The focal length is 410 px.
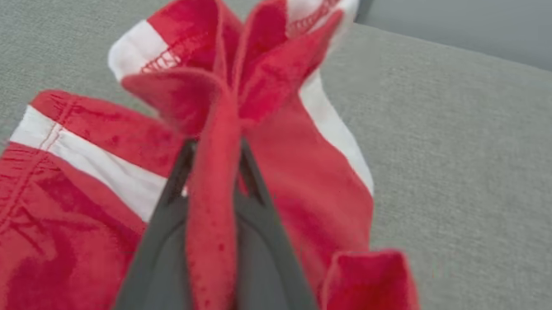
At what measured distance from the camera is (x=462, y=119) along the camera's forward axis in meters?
0.27

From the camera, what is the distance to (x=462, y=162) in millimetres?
250

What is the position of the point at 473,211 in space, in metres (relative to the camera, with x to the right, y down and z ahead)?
(0.104, 0.029, 0.234)

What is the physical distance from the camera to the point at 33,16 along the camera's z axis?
273 mm

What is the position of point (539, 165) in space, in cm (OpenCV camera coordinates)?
(15.3, 0.5, 25.8)

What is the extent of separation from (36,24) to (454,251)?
30.5 cm

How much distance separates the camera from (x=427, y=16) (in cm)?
58.5

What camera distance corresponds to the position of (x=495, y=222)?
234 millimetres

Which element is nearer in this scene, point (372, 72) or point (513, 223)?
point (513, 223)

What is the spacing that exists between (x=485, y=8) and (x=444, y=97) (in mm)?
354

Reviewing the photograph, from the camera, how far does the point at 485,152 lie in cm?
25.7

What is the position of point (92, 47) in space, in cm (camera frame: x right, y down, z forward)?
(-12.8, -7.5, 26.2)

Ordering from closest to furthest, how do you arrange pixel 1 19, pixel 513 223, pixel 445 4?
pixel 513 223 → pixel 1 19 → pixel 445 4

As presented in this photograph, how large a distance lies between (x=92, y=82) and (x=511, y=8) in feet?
1.74

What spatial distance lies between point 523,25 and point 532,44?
3.7 centimetres

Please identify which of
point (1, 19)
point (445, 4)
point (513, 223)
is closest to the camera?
point (513, 223)

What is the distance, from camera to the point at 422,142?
254 mm

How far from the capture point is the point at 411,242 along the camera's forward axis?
22.0 centimetres

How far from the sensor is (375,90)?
0.27m

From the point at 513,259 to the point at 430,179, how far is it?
0.179 ft

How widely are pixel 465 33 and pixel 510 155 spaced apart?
39.5cm
